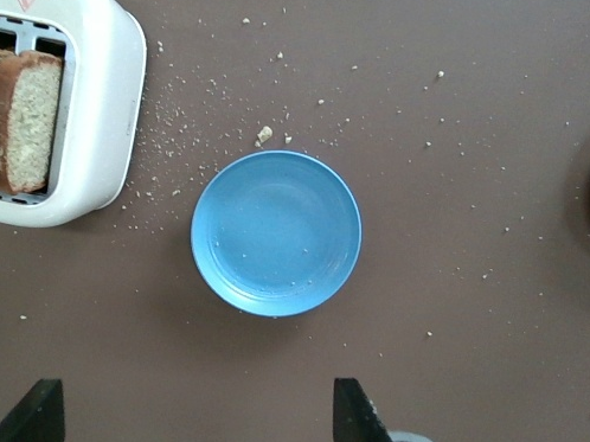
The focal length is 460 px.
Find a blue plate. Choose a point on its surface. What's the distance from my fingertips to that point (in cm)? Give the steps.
Where the fingertips would meet: at (200, 388), depth ≈ 16.4 cm
Blue plate: at (276, 228), depth ≈ 55.0 cm
Ahead = object depth - fingertip depth = 55.0 - 16.4 = 38.6 cm
Right of the fingertips ≈ 6.7 cm
Down from the fingertips ≈ -4.6 cm
Straight-line distance = √(ahead² + right² + down²) = √(38.6² + 6.7² + (-4.6)²) = 39.4 cm
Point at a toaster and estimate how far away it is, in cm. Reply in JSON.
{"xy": [20, 2], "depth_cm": 36.1}
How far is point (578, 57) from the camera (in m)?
0.516
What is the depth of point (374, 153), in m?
0.538
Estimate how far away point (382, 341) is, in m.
0.580
